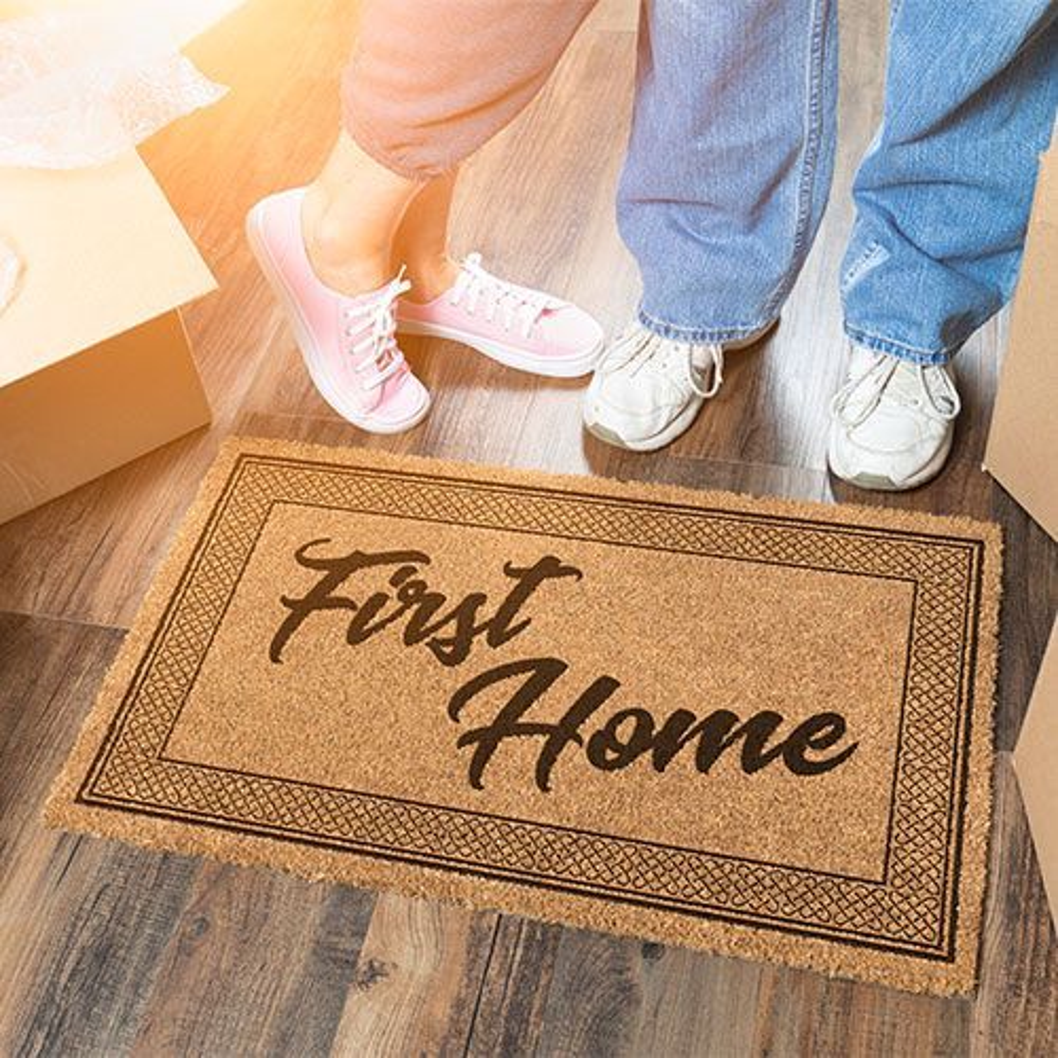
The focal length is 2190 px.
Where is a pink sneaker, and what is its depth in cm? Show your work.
Pixel: (337, 326)
Edges: (257, 204), (405, 428)
Size in pixels = √((405 - 257)² + (428 - 204)²) = 268 px
Real size ≈ 24.0 cm
Distance = focal length · real size / size in pixels = 2190 · 24.0 / 268 = 196.1 cm
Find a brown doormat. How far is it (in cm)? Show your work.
Pixel: (566, 703)
Edges: (125, 652), (989, 762)
Size in pixels = √((989 - 125)² + (762 - 652)²) = 871 px
Real size ≈ 69.7 cm
Distance = focal length · real size / size in pixels = 2190 · 69.7 / 871 = 175.3 cm
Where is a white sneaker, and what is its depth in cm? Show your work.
Pixel: (652, 388)
Edges: (585, 424), (773, 324)
Size in pixels = √((773 - 585)² + (424 - 324)²) = 213 px
Real size ≈ 18.7 cm
Distance = focal length · real size / size in pixels = 2190 · 18.7 / 213 = 192.3 cm
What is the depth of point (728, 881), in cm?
164.9
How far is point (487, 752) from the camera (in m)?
1.730
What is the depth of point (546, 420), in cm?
197.7
